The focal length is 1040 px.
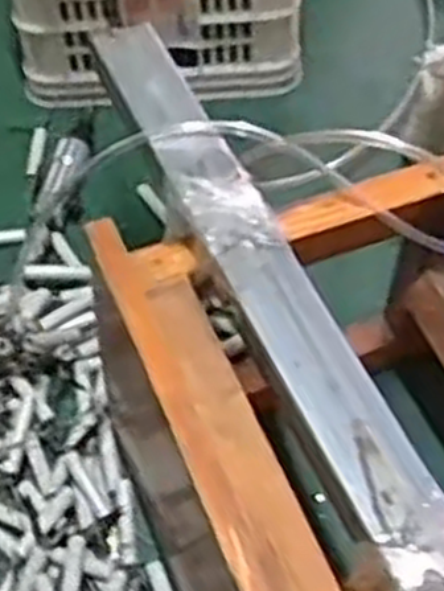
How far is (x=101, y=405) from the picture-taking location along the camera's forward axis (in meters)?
1.008

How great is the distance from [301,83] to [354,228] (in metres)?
0.537

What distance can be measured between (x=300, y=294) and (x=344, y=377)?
0.254 ft

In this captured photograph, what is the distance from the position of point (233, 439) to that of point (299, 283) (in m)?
0.126

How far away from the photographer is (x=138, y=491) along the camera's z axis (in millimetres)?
950

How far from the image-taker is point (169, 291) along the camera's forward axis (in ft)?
2.560

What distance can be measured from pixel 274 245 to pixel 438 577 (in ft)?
0.905

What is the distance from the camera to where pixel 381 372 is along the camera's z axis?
1.065m

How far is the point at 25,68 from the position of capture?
4.297ft

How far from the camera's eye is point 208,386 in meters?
0.724

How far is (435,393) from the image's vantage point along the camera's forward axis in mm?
978

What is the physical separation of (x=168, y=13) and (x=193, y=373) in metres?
0.639

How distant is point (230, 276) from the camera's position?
29.60 inches

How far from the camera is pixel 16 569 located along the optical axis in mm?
913

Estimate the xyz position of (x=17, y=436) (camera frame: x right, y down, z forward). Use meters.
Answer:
(-0.197, 0.137, 0.992)

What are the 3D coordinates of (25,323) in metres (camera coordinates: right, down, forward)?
(-0.199, 0.029, 1.048)

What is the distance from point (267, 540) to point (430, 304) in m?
0.354

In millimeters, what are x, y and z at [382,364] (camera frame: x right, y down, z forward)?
(163, 70, 1053)
